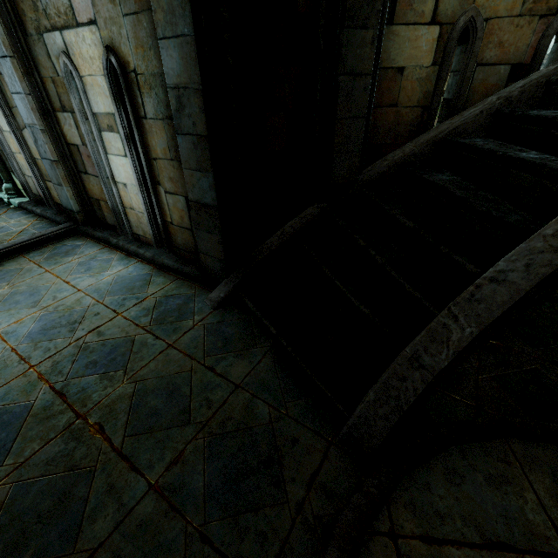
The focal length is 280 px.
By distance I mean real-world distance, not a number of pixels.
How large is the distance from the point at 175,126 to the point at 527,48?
3875mm

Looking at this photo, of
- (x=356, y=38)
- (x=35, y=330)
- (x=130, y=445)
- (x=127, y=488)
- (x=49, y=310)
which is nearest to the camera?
(x=127, y=488)

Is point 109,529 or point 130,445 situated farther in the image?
point 130,445

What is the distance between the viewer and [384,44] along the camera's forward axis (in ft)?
9.98

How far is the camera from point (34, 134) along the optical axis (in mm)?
4594

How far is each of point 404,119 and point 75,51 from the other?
4.13 metres

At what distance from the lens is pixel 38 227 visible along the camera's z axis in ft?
18.5

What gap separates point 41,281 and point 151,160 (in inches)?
95.3

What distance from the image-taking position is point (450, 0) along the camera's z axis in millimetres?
2883

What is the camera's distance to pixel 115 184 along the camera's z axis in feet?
14.2

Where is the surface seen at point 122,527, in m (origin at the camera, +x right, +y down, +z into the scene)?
(-0.99, 1.58, 1.77)

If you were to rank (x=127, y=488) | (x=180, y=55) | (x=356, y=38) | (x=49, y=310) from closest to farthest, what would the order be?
(x=127, y=488) → (x=180, y=55) → (x=356, y=38) → (x=49, y=310)

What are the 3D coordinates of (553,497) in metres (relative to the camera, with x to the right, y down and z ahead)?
(1.85, 1.48, 1.88)

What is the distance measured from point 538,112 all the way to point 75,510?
4.82 metres

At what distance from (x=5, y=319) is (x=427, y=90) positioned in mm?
5780

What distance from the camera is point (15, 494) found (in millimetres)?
1923

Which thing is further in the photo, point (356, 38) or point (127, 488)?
point (356, 38)

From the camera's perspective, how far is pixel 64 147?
4.62 meters

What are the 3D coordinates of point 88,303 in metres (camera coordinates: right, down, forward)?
(-2.48, 0.32, 3.63)

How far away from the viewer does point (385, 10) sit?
270cm

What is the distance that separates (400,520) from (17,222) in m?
7.97

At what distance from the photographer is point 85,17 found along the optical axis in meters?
3.07

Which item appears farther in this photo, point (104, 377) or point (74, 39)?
point (74, 39)
